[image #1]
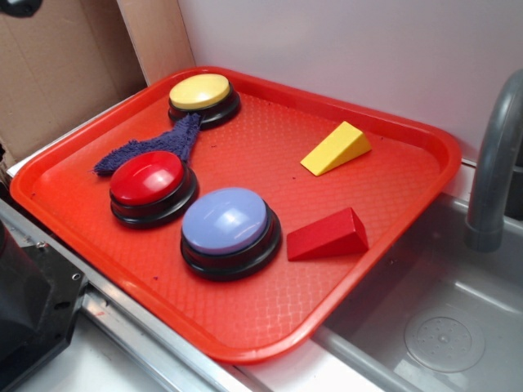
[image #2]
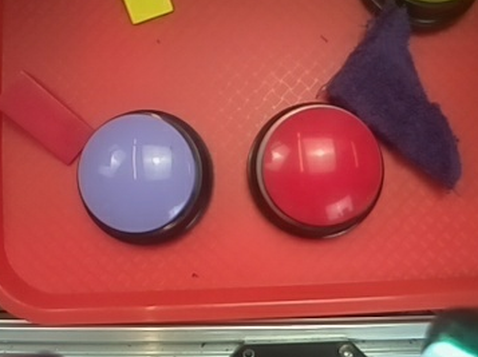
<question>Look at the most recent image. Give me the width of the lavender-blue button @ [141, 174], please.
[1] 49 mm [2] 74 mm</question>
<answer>2</answer>
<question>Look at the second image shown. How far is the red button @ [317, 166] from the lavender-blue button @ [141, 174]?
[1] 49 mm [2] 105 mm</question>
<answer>2</answer>
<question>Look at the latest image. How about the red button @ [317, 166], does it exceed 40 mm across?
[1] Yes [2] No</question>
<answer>1</answer>
